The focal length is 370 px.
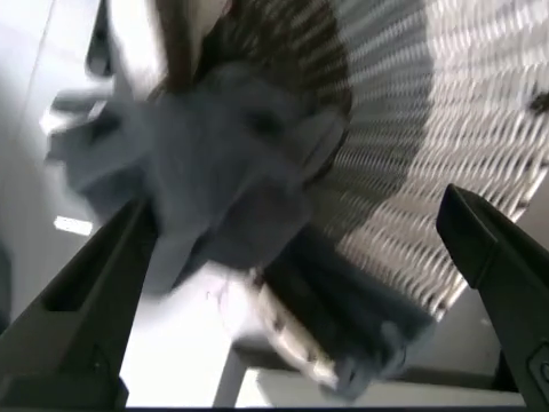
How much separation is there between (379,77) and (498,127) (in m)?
0.190

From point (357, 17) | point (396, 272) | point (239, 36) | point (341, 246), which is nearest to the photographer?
point (396, 272)

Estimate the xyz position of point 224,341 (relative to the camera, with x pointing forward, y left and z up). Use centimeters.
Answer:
(68.1, 9.2, -24.9)

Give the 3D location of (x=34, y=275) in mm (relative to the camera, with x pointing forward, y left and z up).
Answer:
(548, 358, -103)

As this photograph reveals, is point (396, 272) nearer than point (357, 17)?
Yes

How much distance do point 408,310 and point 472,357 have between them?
0.830 metres

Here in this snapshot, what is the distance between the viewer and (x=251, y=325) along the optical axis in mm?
686

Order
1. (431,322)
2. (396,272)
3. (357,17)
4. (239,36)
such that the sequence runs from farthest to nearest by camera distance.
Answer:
(239,36) → (357,17) → (396,272) → (431,322)

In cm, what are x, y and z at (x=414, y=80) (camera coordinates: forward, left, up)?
(41.8, -15.9, 14.3)

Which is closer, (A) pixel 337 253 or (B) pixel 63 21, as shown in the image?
(A) pixel 337 253

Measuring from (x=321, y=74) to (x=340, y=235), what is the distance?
0.279 meters

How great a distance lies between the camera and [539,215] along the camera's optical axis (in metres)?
0.785

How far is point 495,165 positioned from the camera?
307 mm

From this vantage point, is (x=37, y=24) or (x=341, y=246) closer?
(x=341, y=246)

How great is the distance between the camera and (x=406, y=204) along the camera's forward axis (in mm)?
367

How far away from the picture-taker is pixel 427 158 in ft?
1.246

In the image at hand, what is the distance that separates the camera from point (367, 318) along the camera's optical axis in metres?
0.273

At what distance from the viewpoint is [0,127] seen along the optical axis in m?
0.513

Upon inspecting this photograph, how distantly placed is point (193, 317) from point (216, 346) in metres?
0.074

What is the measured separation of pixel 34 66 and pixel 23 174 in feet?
0.505

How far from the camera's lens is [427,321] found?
0.262 m

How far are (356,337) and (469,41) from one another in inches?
11.47

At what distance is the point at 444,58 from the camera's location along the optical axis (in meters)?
0.378
